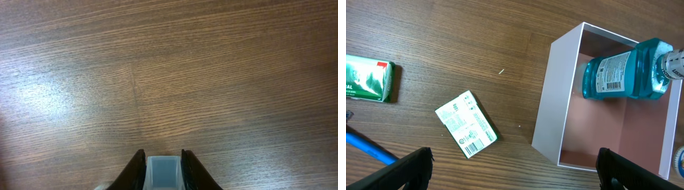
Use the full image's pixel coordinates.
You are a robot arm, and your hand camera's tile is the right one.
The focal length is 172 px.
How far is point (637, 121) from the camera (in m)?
0.320
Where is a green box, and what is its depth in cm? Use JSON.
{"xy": [368, 81], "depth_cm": 22.0}
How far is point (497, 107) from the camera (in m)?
0.287
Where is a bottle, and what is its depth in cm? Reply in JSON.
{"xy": [623, 76], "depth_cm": 23.5}
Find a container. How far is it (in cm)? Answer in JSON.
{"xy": [549, 114], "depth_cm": 25.9}
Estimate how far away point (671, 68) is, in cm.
18.3
